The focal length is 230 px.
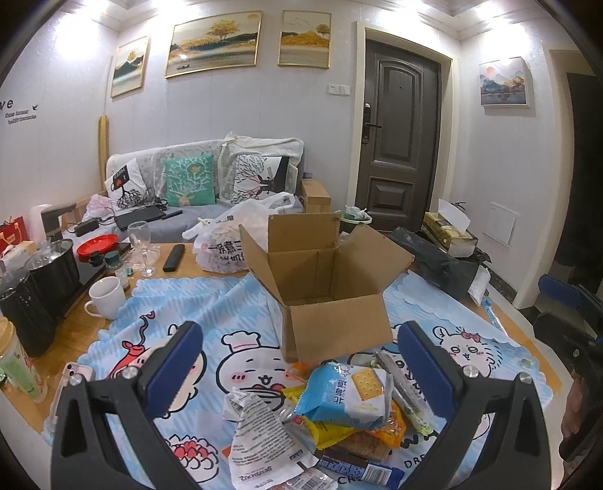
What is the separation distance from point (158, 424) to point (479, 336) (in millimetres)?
590

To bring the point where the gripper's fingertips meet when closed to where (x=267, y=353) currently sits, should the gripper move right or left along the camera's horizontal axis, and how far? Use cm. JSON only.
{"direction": "left", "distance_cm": 5.3}

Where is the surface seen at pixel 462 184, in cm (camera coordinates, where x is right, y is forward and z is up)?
(157.2, 175.8, 68.9)

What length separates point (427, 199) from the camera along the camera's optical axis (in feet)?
7.10

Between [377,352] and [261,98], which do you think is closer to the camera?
[377,352]

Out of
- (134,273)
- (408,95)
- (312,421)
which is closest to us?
(312,421)

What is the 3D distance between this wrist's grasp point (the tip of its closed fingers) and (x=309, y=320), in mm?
149

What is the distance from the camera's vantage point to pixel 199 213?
4.495ft

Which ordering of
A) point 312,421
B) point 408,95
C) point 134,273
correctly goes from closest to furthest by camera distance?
point 312,421, point 134,273, point 408,95

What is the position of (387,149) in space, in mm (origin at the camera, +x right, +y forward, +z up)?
(826, 1926, 1003)

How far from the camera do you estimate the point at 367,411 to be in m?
0.19

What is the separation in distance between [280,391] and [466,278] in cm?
48.5

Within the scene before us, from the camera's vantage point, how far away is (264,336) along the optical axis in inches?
14.85

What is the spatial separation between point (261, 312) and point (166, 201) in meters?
1.55

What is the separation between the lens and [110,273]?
39.9 centimetres

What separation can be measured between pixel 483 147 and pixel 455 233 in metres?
1.75

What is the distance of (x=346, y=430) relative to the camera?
0.20 meters

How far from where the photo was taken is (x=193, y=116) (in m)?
1.49

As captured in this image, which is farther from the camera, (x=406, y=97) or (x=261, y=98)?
(x=406, y=97)

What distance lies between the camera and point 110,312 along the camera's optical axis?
332 mm

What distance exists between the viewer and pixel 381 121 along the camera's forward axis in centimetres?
179.3

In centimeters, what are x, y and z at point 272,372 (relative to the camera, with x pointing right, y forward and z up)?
(-4.2, 30.9, -17.3)

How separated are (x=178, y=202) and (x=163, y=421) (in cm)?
159.0

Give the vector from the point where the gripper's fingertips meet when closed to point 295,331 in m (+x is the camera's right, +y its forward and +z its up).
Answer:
(-0.006, 0.134, -0.056)

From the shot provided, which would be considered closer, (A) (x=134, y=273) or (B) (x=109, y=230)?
(A) (x=134, y=273)

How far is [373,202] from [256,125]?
1.31m

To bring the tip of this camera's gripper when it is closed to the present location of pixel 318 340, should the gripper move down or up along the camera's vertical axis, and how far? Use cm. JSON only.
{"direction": "down", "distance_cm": 6.8}
